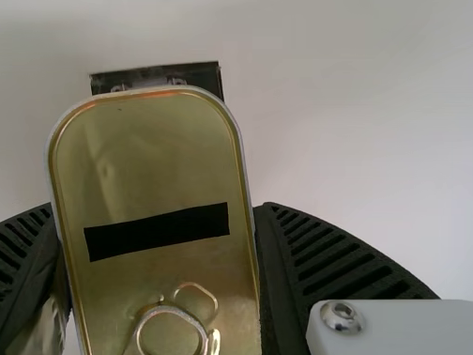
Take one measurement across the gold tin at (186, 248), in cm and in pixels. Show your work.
Real span ≈ 5.4 cm
Opposite edges: (67, 267), (252, 239)
Apparent span = √((252 − 67)² + (267 − 239)²) = 187 px
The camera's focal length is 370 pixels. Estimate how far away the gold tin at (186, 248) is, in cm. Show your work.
Depth = focal length × real span ÷ apparent span = 370 × 5.4 ÷ 187 = 10.7 cm
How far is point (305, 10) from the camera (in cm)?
21.0
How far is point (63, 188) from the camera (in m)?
0.101
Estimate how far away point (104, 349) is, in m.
0.104
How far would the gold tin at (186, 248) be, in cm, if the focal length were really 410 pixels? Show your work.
Depth = focal length × real span ÷ apparent span = 410 × 5.4 ÷ 187 = 11.8 cm
